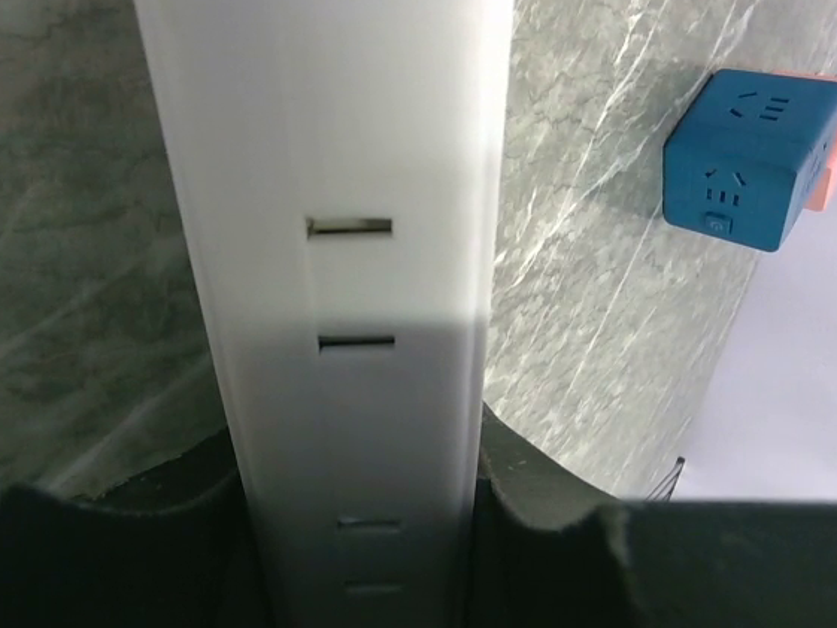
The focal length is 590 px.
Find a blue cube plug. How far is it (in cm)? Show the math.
Pixel: (745, 155)
Opposite edges: (723, 237), (769, 75)
Apparent size = sqrt((769 - 723)**2 + (237 - 75)**2) = 168 px
True size ~ 8.0 cm
Depth = focal length * true size / apparent size = 590 * 8.0 / 168 = 28.1 cm
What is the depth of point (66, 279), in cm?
9.8
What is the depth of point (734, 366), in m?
0.686
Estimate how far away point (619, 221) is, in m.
0.278
